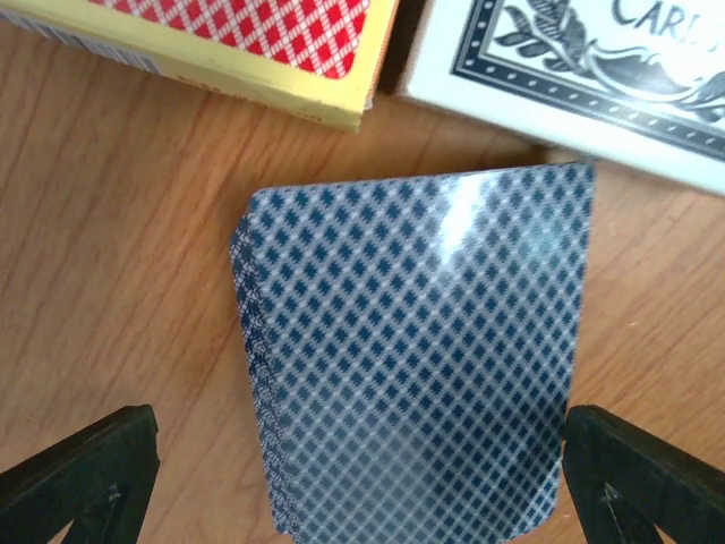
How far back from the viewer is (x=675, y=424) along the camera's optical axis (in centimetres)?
10.9

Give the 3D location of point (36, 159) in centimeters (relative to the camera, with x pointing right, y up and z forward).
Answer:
(-6.4, 2.3, 8.8)

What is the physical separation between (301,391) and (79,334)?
0.060 m

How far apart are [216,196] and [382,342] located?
4.5 centimetres

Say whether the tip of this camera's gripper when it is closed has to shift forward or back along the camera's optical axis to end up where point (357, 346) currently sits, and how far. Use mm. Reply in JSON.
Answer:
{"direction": "back", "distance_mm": 20}

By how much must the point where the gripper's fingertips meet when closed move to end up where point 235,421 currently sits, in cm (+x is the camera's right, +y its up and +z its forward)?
(-3.1, -0.2, 1.4)

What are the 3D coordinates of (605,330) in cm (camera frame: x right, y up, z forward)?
(5.6, -1.3, 10.0)

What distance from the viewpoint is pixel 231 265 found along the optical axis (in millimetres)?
94

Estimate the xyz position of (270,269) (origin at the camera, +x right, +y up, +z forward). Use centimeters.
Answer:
(-1.4, 0.1, 6.9)

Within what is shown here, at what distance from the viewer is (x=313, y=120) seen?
7.8 cm

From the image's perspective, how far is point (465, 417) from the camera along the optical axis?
8.5 cm

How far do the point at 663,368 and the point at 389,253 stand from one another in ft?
0.257

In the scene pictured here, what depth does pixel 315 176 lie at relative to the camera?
89mm

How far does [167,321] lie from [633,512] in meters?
0.099

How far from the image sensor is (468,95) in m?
0.065

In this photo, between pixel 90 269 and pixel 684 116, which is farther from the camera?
pixel 90 269

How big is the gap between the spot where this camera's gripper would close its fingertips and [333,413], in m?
0.020

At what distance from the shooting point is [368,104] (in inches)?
2.75

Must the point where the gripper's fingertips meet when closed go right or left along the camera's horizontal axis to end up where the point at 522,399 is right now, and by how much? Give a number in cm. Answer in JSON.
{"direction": "right", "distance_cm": 3.2}

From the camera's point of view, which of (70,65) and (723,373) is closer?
(70,65)

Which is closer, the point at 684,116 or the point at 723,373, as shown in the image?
the point at 684,116

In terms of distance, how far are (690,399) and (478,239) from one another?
3.04 inches

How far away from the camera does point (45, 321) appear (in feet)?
0.327

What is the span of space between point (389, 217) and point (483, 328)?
0.090 ft

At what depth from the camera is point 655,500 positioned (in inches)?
2.63
